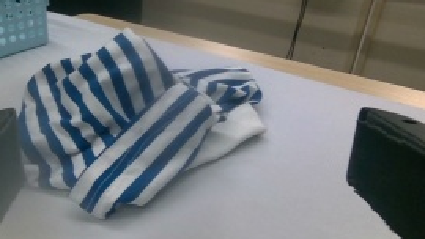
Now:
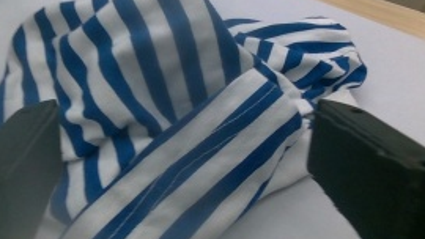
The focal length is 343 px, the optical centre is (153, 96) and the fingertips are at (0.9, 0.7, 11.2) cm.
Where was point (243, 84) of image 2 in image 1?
[175, 90]
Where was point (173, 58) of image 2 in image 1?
[134, 83]
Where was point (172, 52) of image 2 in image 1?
[133, 79]
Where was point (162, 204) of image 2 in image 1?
[134, 162]
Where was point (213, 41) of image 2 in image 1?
[156, 71]
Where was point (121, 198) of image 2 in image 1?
[109, 159]
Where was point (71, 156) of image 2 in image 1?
[73, 149]
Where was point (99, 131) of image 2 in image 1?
[92, 130]
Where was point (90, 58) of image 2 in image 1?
[83, 87]
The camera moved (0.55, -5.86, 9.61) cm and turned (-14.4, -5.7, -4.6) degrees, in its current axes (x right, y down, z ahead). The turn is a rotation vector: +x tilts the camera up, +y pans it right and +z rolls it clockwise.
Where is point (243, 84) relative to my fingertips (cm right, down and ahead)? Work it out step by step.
In image 1: (175, 90)
Lens distortion: small
With the camera's turn undone = (175, 90) rotated by (14.4, 5.7, 4.6) degrees = (215, 4)
Disparity in y = 4 − 84 = -80 px
Pixels from centre = 4 − 96 = -92 px
Depth = (focal length × move down − pixels from centre × move ahead) / disparity = (343 × (-5.86) − (-92) × 9.61) / (-80) = (-2009.98 − (-884.12)) / (-80) = -1125.86 / (-80) = 14.1 cm
Right of the camera = (x − centre x) × depth / focal length = (243 − 153) × 14.1 / 343 = 3.7 cm
Down from the camera = (y − centre y) × depth / focal length = (84 − 96) × 14.1 / 343 = -0.5 cm
Offset = (right, down, depth) − fingertips = (3.7, -0.5, 14.1) − (0.9, 0.7, 11.2) = (2.8, -1.2, 2.9) cm
Would the fingertips close on that exact spot? no
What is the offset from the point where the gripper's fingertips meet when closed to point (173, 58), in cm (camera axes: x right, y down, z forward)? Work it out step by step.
In image 1: (134, 83)
Lens distortion: small
With the camera's turn undone = (134, 83) rotated by (14.4, 5.7, 4.6) degrees = (173, -6)
Disparity in y = -6 − 58 = -64 px
Pixels from centre = -6 − 96 = -102 px
Depth = (focal length × move down − pixels from centre × move ahead) / disparity = (343 × (-5.86) − (-102) × 9.61) / (-64) = (-2009.98 − (-980.22)) / (-64) = -1029.76 / (-64) = 16.1 cm
Right of the camera = (x − centre x) × depth / focal length = (173 − 153) × 16.1 / 343 = 0.9 cm
Down from the camera = (y − centre y) × depth / focal length = (58 − 96) × 16.1 / 343 = -1.8 cm
Offset = (right, down, depth) − fingertips = (0.9, -1.8, 16.1) − (0.9, 0.7, 11.2) = (0.0, -2.5, 4.9) cm
Would the fingertips close on that exact spot? no
